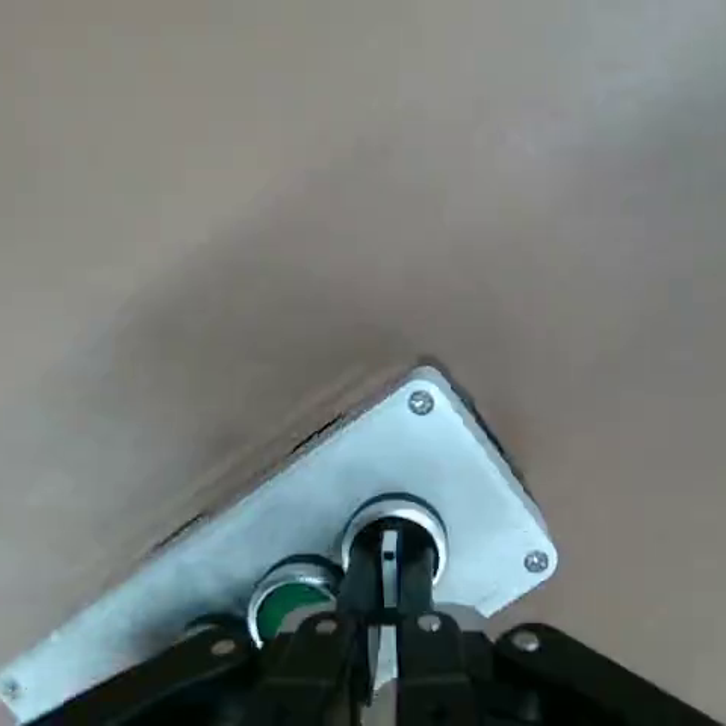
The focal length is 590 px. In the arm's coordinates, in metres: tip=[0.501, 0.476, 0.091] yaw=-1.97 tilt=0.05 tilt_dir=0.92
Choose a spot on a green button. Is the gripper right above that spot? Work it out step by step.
Green button: pixel (294, 595)
Spot straight below the gripper: (417, 481)
Error right in the picture ≈ -0.028 m
Error up in the picture ≈ -0.008 m
Picture right, in the arm's axes = (cos(yaw), sin(yaw)) = (cos(-1.97), sin(-1.97)) = (-0.389, -0.921)
Picture up, in the arm's axes = (-sin(yaw), cos(yaw)) = (0.921, -0.389)
Move = error right × picture right + error up × picture up = -0.028 × (-0.389, -0.921) + (-0.008) × (0.921, -0.389) = (0.004, 0.029) m
New position = tip + move = (0.501, 0.476) + (0.004, 0.029) = (0.505, 0.505) m
Distance to move = √(0.004² + 0.029²) = 0.029 m
Lined up (within 0.02 m)? 0.029 ≥ 0.02, so no
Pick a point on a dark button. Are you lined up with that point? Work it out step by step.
Dark button: pixel (387, 531)
Spot straight below the gripper: (417, 481)
Error right in the picture ≈ -0.003 m
Error up in the picture ≈ 0.010 m (as if seen from straight overhead; perspective puts the point's pixel below the landing spot)
Picture right, in the arm's axes = (cos(yaw), sin(yaw)) = (cos(-1.97), sin(-1.97)) = (-0.389, -0.921)
Picture up, in the arm's axes = (-sin(yaw), cos(yaw)) = (0.921, -0.389)
Move = error right × picture right + error up × picture up = -0.003 × (-0.389, -0.921) + 0.010 × (0.921, -0.389) = (0.010, -0.001) m
New position = tip + move = (0.501, 0.476) + (0.010, -0.001) = (0.511, 0.475) m
Distance to move = √(0.010² + (-0.001)²) = 0.010 m
Lined up (within 0.02 m)? 0.010 < 0.02, so yes
